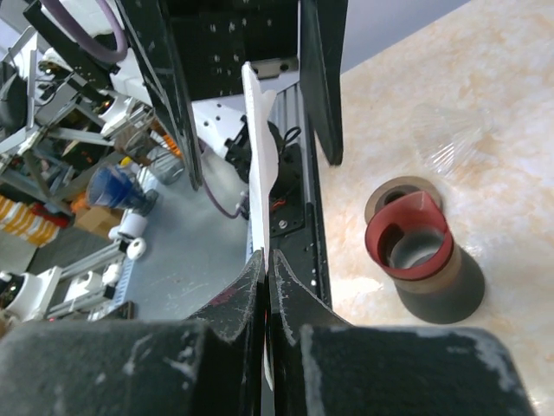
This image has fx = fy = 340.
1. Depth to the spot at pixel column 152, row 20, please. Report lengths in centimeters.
15.0 centimeters
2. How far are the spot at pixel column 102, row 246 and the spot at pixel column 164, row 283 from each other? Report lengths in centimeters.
250.8 centimeters
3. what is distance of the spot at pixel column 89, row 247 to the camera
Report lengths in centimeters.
300.0 centimeters
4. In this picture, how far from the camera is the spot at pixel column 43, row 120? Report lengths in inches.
29.4 inches
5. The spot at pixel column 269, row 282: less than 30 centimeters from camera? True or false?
True
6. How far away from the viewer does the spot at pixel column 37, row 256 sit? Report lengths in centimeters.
372.4 centimeters
